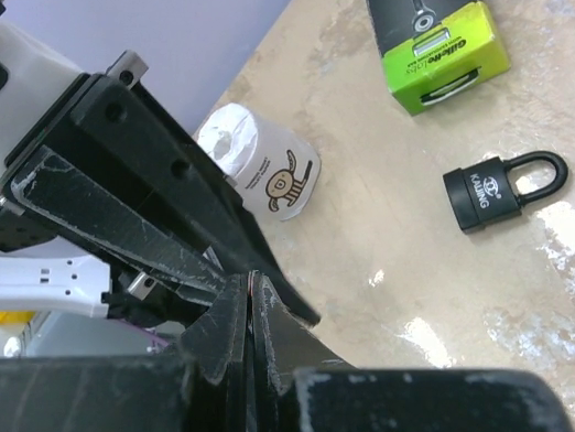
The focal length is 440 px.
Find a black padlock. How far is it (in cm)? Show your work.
Pixel: (483, 195)
Opposite edges: (500, 159), (519, 214)
Size in the image = √((519 − 500)² + (214 − 159)²) = 58 px
True size ≈ 4.9 cm
Distance = focal length × true size ÷ size in the image = 440 × 4.9 ÷ 58 = 37.2 cm
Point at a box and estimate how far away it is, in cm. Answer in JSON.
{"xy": [438, 42], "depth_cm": 39.6}
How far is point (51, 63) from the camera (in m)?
0.16
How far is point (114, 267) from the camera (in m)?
0.49
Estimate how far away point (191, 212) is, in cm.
17.1
